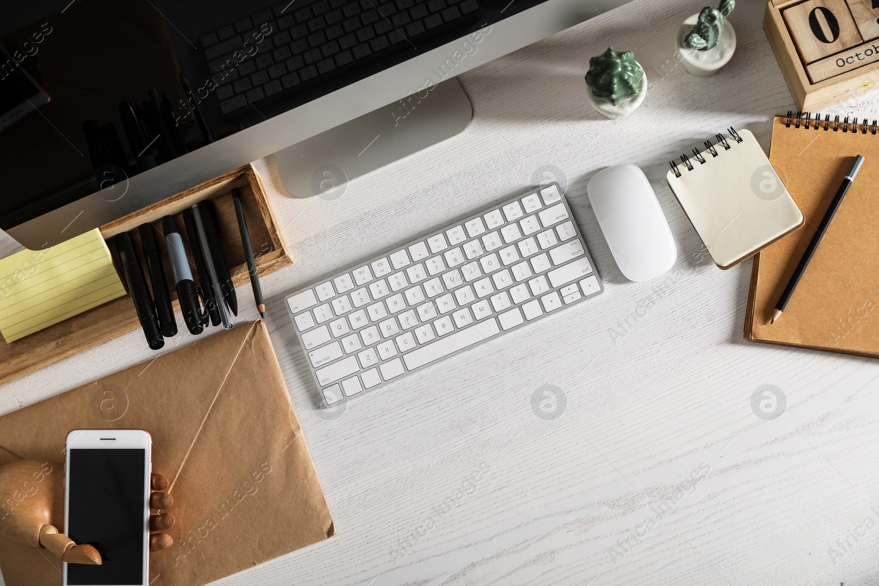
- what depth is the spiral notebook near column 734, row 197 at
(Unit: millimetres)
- 683 mm
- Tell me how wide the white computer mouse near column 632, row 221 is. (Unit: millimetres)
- 58 mm
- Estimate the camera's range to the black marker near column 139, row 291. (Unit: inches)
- 27.0 in
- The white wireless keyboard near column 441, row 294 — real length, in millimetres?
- 286 mm
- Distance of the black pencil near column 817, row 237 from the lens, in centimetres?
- 68.3 cm
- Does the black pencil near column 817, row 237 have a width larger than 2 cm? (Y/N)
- N
